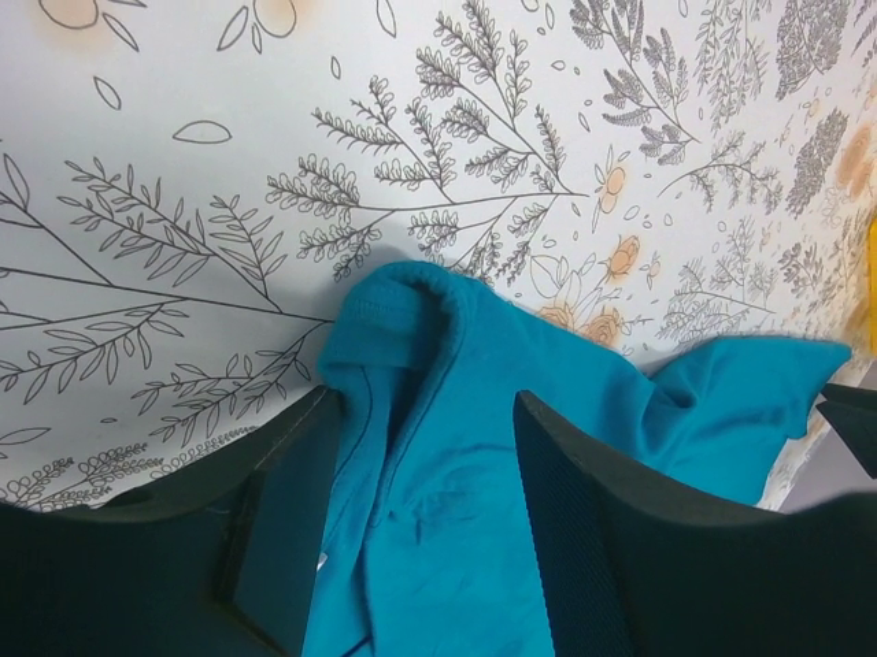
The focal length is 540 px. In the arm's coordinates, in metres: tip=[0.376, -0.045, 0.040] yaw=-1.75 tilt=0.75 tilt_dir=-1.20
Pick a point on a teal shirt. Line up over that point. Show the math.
Teal shirt: at (428, 575)
Going straight down, the gripper lands at: (388, 371)
Error right in the picture ≈ 0.019 m
Error up in the picture ≈ -0.115 m
Picture right, in the arm's axes = (cos(yaw), sin(yaw)) = (cos(-1.75), sin(-1.75)) = (-0.178, -0.984)
Picture up, in the arm's axes = (-sin(yaw), cos(yaw)) = (0.984, -0.178)
Move = error right · picture right + error up · picture up = 0.019 · (-0.178, -0.984) + (-0.115) · (0.984, -0.178) = (-0.117, 0.002) m
Goal = tip + move = (0.376, -0.045) + (-0.117, 0.002) = (0.259, -0.043) m
Length of the move = √((-0.117)² + 0.002²) = 0.117 m
Lined up before moving (within 0.02 m)? 0.117 ≥ 0.02, so no
